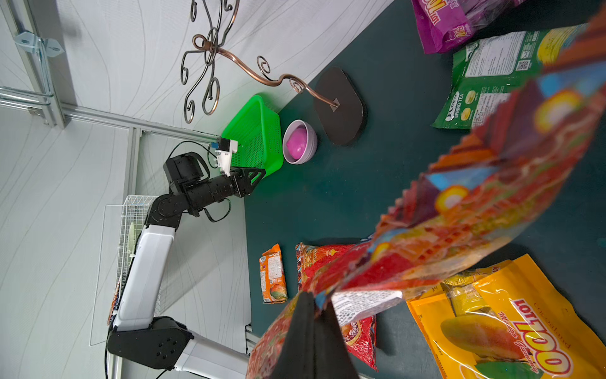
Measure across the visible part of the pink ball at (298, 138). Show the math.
Real size ≈ 8.0 cm
Opposite edges: (291, 155), (303, 127)
Apparent size = √((303 - 291)² + (155 - 127)²) = 30 px
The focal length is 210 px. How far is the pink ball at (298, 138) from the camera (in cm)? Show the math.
Distance = focal length × real size / apparent size = 210 × 8.0 / 30 = 56.0 cm
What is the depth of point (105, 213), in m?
0.68
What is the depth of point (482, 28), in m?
0.32
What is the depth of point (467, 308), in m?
0.29
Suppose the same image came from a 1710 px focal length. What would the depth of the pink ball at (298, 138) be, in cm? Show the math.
Distance = focal length × real size / apparent size = 1710 × 8.0 / 30 = 456.0 cm
